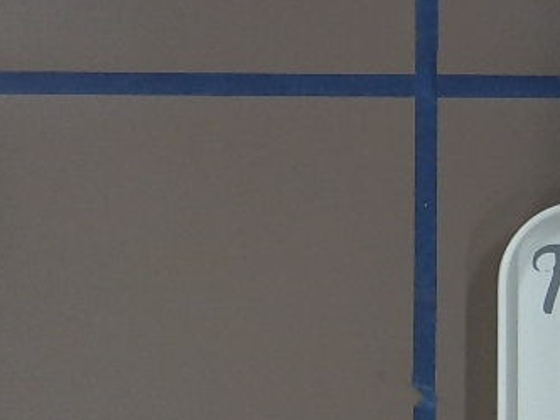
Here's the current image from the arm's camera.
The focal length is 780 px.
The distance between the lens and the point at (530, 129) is 13.5 in.
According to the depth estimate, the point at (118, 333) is 13.6 in from the camera.
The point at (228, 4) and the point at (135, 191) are 3.6 in apart.
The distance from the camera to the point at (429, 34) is 13.7 in.
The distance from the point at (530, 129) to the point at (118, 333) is 7.9 in.
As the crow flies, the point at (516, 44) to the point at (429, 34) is 1.5 in.
